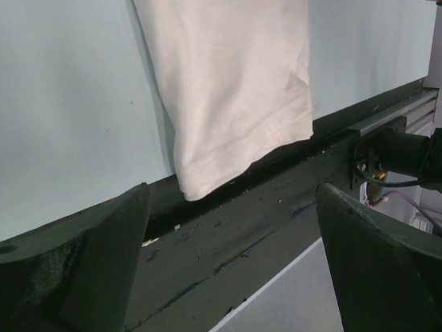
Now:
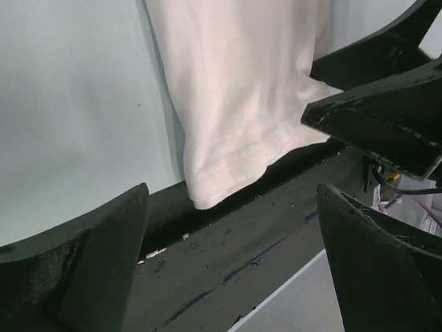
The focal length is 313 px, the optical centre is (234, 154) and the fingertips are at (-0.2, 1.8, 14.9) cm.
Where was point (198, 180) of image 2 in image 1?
[187, 173]
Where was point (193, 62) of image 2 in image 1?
[181, 63]
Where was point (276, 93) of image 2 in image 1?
[259, 91]
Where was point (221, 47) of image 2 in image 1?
[208, 50]
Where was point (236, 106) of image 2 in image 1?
[222, 103]
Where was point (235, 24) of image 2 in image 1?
[220, 29]
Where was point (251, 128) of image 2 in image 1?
[236, 124]
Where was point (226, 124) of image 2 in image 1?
[213, 120]
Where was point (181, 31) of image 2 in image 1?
[169, 35]
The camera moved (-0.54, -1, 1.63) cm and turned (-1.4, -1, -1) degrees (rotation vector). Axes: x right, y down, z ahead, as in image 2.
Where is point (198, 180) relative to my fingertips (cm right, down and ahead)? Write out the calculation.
In image 1: (187, 173)
Lens distortion: small, but the parallax is too slight for a reliable depth
Depth by eye ≈ 20.3 cm
Right of the camera = (x - centre x) · depth / focal length = (198 - 234) · 20.3 / 313 = -2.3 cm
Down from the camera = (y - centre y) · depth / focal length = (180 - 154) · 20.3 / 313 = 1.7 cm
Offset = (right, down, depth) - fingertips = (-2.3, 1.7, 20.3) - (-0.2, 1.8, 14.9) = (-2.1, -0.1, 5.4) cm
Would closing now pinch that exact spot? no
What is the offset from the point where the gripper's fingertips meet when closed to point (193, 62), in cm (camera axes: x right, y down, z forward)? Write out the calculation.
In image 1: (181, 63)
Lens distortion: small
Corrected for the turn = (181, 63) rotated by (1.4, 1, 1) degrees = (188, 54)
Parallax in y = 54 - 62 = -8 px, too small to triangulate
Depth by eye ≈ 18.4 cm
Right of the camera = (x - centre x) · depth / focal length = (193 - 234) · 18.4 / 313 = -2.4 cm
Down from the camera = (y - centre y) · depth / focal length = (62 - 154) · 18.4 / 313 = -5.4 cm
Offset = (right, down, depth) - fingertips = (-2.4, -5.4, 18.4) - (-0.2, 1.8, 14.9) = (-2.2, -7.2, 3.5) cm
Would closing now pinch that exact spot? no
